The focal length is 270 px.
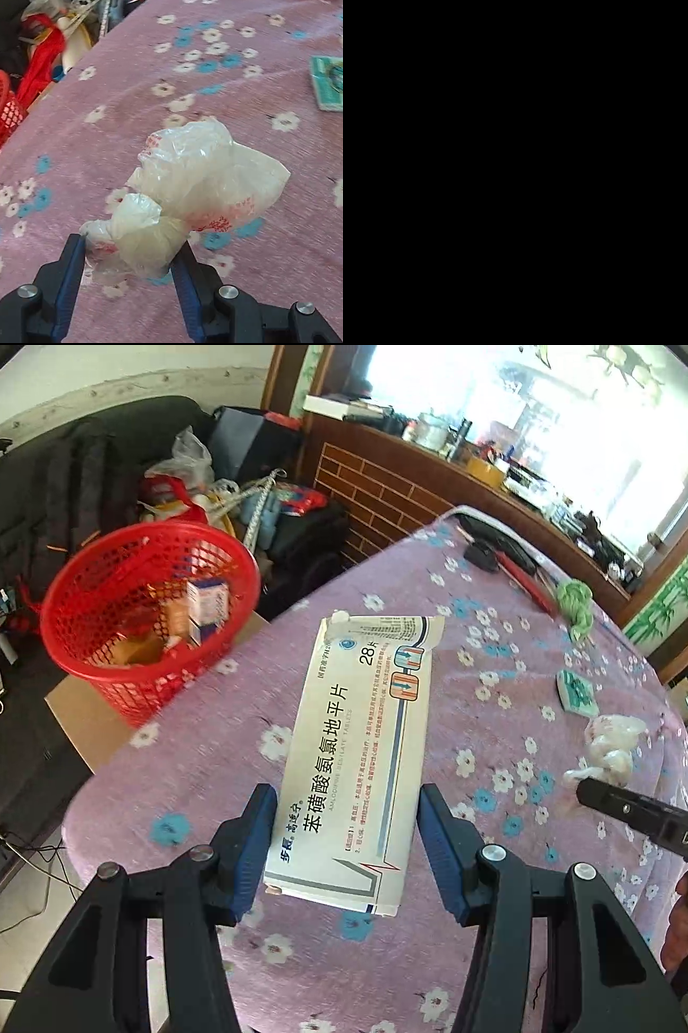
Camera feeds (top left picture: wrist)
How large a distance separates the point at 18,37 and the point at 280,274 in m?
1.189

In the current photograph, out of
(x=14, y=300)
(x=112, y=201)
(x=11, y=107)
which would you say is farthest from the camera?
(x=11, y=107)

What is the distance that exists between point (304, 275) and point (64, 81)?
35.4cm

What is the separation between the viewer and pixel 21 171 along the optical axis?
279 mm

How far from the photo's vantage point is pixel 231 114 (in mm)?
240

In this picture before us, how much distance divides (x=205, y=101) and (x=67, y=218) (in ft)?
0.571

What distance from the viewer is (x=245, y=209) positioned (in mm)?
94

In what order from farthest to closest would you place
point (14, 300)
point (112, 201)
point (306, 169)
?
1. point (112, 201)
2. point (306, 169)
3. point (14, 300)

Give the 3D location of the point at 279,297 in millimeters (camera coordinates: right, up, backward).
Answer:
(81, -88, -164)

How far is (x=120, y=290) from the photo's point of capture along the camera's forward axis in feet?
0.637

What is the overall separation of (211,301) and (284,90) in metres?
0.223

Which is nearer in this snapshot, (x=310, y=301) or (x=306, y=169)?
(x=310, y=301)

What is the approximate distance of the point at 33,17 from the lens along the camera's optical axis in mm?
850

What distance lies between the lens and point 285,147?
0.213 m

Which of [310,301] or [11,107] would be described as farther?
[11,107]

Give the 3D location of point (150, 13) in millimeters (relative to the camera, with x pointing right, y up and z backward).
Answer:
(-22, 237, -350)

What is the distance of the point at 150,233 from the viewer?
9.5cm

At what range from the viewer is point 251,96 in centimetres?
24.3

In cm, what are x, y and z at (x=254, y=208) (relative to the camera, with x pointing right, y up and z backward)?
(3.0, -1.3, -9.4)

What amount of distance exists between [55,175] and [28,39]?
2.996ft

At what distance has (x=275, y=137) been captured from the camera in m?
0.219

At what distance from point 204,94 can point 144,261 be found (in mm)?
199

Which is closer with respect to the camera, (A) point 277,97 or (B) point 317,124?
(B) point 317,124
